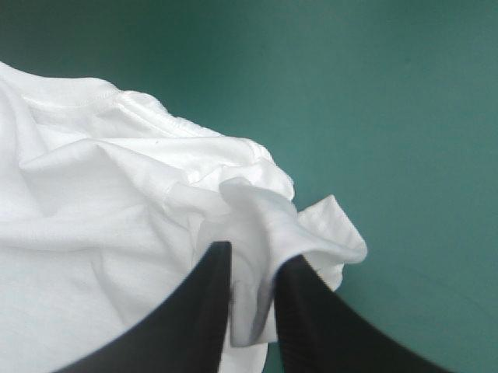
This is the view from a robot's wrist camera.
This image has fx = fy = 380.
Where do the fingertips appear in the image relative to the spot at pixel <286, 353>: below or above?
above

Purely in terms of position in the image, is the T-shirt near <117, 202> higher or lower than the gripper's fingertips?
higher

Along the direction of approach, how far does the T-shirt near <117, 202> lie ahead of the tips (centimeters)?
10

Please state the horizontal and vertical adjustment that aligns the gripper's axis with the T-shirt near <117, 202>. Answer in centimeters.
8 left, then 3 down

